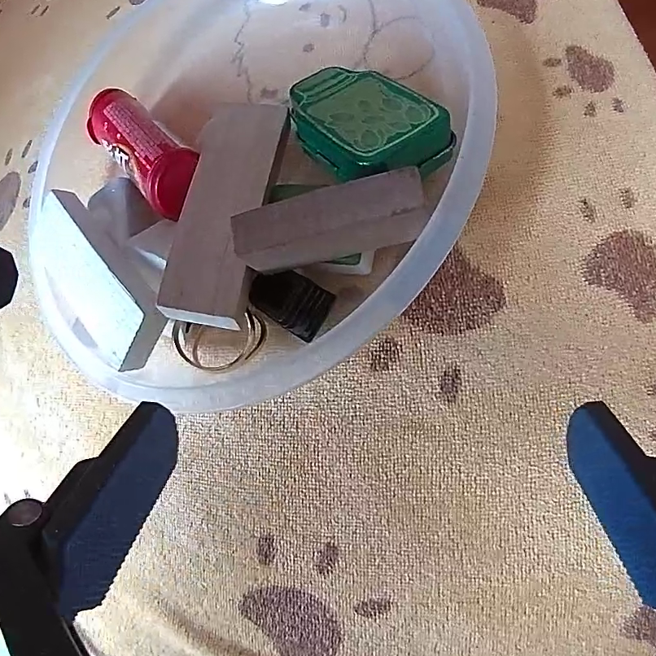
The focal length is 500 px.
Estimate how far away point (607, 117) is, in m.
0.178
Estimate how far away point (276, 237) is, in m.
0.147
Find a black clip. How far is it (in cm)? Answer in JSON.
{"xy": [291, 306], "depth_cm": 16.5}
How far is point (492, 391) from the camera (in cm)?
16.3
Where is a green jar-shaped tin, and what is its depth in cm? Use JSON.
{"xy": [369, 123], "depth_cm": 16.8}
